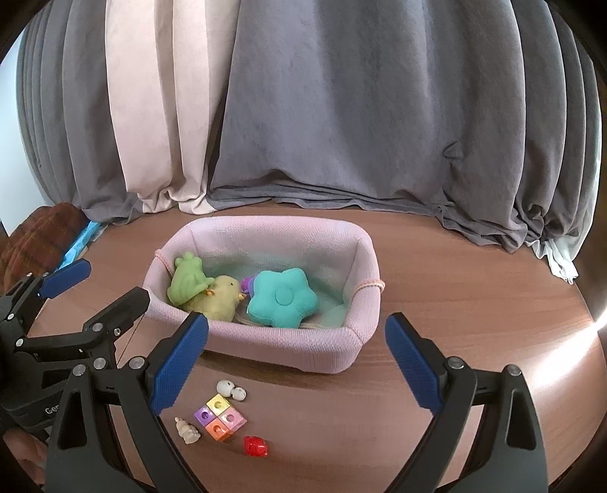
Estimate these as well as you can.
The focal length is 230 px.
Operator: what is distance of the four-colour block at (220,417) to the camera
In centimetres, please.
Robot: 17.8
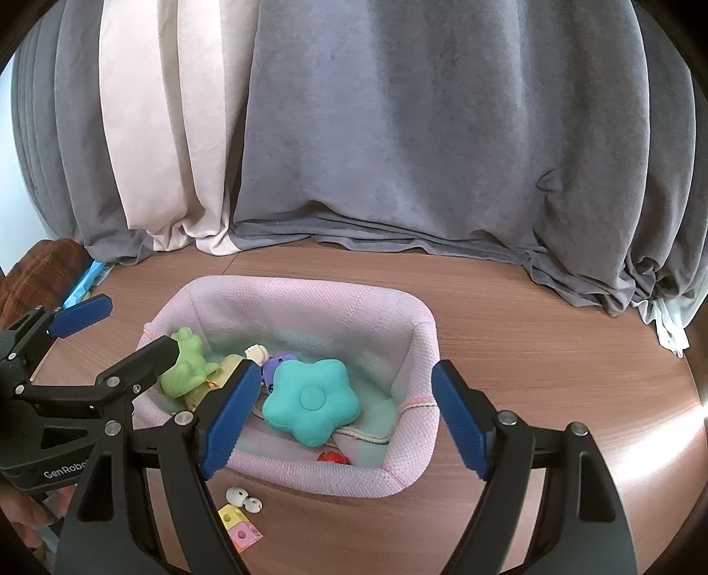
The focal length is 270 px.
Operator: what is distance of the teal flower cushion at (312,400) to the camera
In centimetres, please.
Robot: 20.0
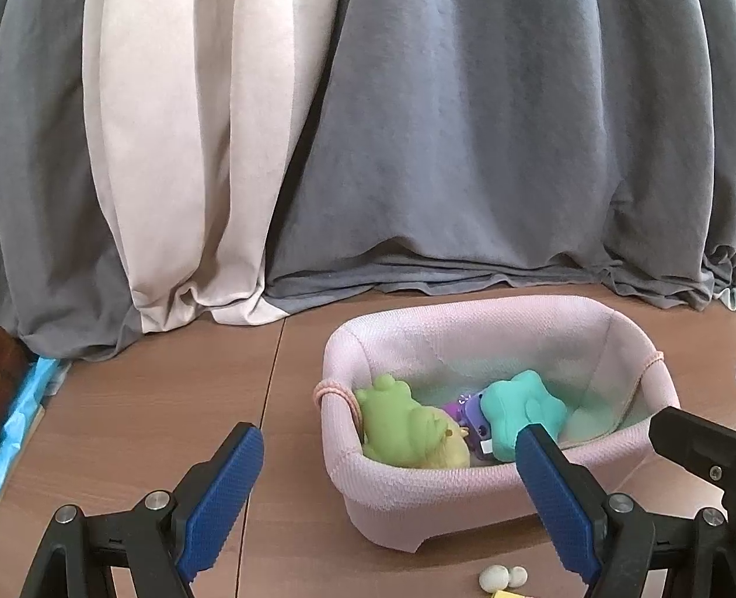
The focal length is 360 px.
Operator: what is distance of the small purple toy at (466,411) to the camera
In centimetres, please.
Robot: 25.3
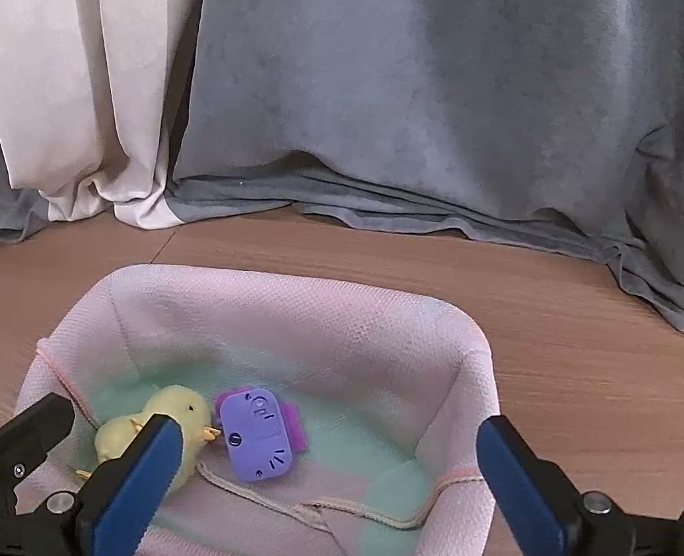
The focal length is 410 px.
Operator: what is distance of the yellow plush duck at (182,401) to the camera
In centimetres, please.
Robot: 21.4
